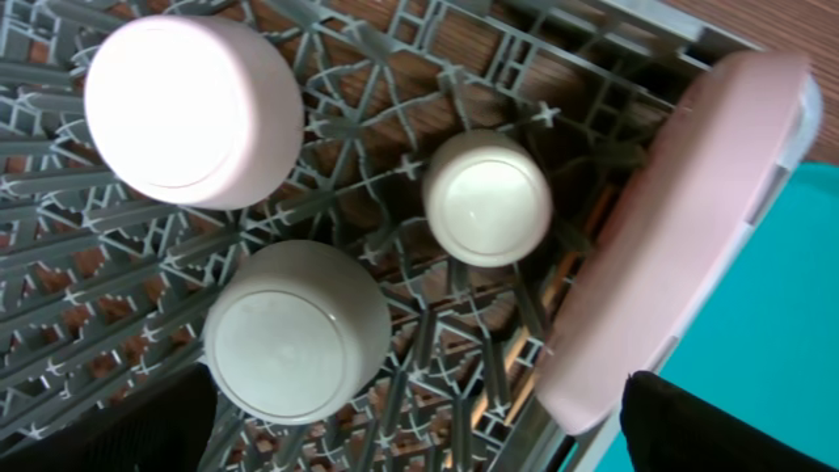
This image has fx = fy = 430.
forward distance from the fingertips along the tool axis to the small cup at x=193, y=104 ... 15.8 cm
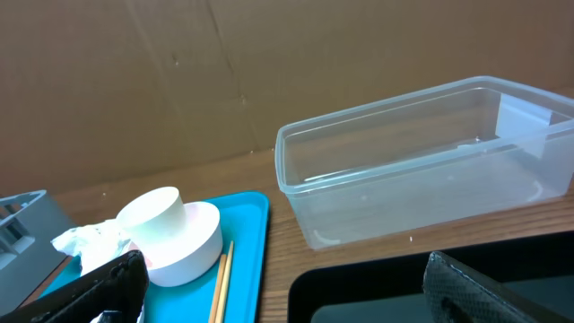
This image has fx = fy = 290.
forward distance from the fingertips along the tool axis to the white cup at x=152, y=220 ... 19.4 cm
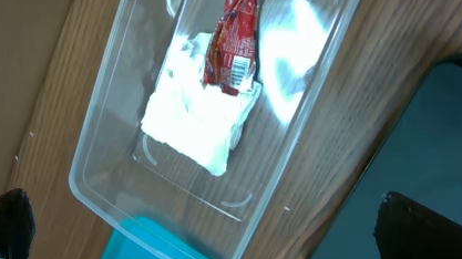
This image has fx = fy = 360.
forward distance from the fingertips along the tool axis to the white napkin at x=195, y=116 ... 26.5 cm
